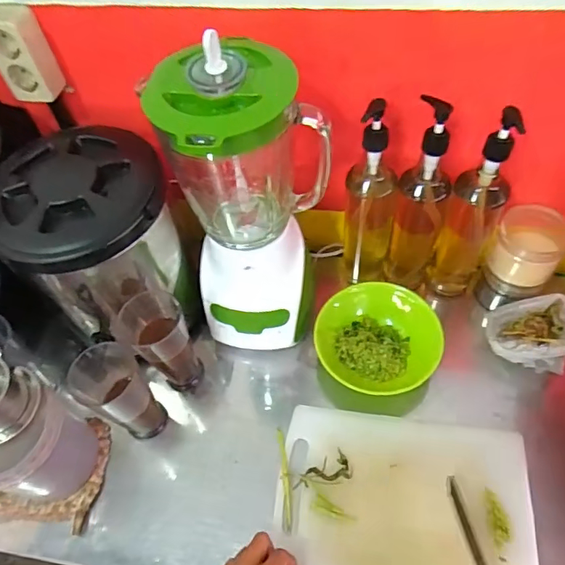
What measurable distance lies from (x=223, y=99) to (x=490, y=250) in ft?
1.404

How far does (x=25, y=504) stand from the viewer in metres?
0.613

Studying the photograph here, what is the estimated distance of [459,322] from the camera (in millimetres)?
791

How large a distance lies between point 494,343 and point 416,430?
0.543 ft

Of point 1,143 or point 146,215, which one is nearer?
point 146,215

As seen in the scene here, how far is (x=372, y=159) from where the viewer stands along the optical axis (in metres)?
0.589

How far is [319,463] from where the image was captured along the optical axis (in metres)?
0.618

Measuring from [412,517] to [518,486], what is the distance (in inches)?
5.17

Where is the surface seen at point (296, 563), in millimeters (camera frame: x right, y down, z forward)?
(16, 326, 549)

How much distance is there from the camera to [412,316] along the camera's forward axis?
67.6cm

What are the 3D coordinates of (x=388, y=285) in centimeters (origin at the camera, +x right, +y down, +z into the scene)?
(14.9, 0.5, 66.7)

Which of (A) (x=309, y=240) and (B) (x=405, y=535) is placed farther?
(A) (x=309, y=240)

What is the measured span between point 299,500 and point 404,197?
1.337 feet

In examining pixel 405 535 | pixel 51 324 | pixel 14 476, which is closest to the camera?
pixel 14 476

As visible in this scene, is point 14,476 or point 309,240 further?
point 309,240

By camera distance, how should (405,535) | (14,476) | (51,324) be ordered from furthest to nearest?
(51,324), (405,535), (14,476)

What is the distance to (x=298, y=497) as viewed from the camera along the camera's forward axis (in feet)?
1.965

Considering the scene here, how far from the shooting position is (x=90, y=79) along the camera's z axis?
2.111ft

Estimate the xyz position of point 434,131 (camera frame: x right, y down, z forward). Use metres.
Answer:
(0.171, -0.169, 0.531)

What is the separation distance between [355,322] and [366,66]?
1.156 ft

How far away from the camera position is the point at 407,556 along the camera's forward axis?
0.568 meters

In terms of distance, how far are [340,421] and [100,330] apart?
35.7 centimetres

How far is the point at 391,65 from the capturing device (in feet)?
1.748
